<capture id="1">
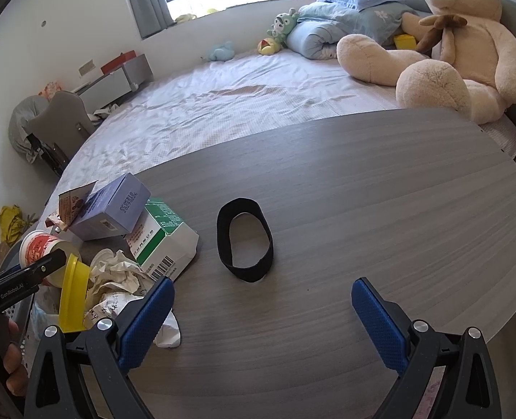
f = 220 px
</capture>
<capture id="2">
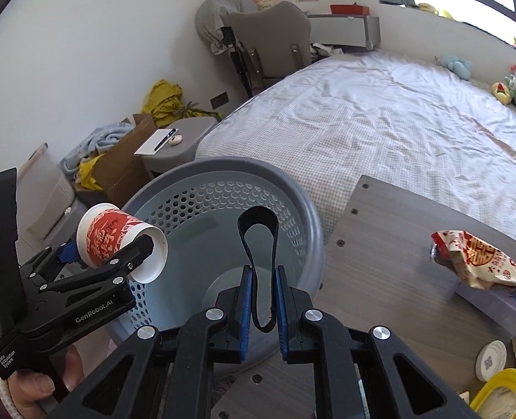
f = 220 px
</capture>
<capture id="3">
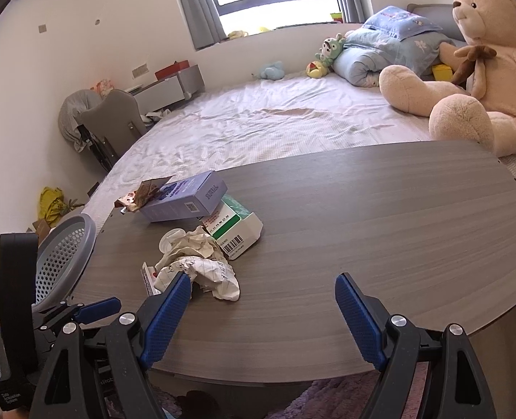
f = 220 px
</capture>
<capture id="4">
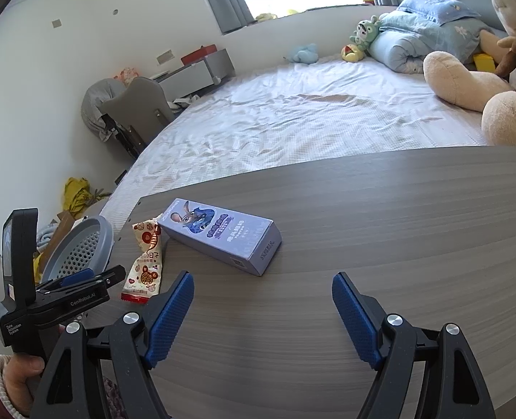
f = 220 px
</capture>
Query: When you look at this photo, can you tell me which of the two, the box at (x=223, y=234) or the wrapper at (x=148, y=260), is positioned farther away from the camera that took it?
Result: The wrapper is farther.
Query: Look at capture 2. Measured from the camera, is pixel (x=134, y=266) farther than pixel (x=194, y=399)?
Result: yes
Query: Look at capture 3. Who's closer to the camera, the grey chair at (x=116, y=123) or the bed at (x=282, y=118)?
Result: Should be the bed.
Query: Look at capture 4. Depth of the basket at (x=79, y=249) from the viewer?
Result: Close to 16.1 inches.
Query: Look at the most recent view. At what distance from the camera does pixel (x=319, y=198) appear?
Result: I'd estimate 9.2 inches.
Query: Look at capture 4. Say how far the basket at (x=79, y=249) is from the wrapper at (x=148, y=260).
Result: roughly 13.9 inches
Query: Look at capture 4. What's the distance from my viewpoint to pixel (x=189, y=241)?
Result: 9.2 inches.
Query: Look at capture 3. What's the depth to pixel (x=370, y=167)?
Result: I'd estimate 11.2 inches.
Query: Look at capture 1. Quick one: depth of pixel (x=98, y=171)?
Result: 22.5 inches, roughly.
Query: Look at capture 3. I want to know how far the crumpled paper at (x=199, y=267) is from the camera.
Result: Maybe 7.5 inches.
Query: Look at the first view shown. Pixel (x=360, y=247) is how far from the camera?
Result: Somewhere near 5.9 inches.
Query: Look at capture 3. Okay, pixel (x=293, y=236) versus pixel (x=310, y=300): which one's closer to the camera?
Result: Pixel (x=310, y=300), by the look of it.
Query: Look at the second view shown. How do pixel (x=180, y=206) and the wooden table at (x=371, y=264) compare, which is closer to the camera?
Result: The wooden table at (x=371, y=264) is closer to the camera.
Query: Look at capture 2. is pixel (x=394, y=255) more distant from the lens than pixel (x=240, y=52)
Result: no
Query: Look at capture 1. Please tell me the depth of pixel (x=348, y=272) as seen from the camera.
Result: About 5.5 inches from the camera.
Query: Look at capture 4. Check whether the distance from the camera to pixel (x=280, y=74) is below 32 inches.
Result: no
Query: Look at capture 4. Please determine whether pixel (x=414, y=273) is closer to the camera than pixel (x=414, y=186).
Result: yes
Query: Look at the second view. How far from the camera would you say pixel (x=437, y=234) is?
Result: 5.7 inches.
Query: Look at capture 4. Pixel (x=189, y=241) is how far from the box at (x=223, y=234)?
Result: That's roughly 2.3 inches.
